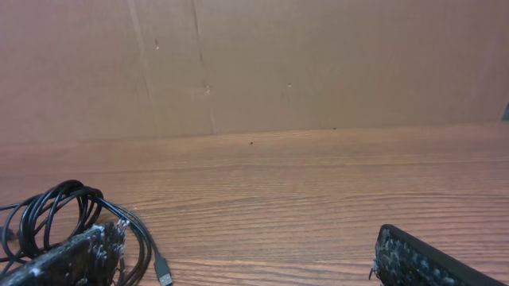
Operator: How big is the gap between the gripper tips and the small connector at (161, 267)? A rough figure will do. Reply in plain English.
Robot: About 26 cm from the small connector at (161, 267).
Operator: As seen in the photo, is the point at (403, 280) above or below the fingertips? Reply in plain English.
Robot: The point at (403, 280) appears below the fingertips in the photo.
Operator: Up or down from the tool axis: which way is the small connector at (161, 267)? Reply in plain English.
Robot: It's down.
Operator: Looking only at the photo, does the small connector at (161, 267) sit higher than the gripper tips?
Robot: No.
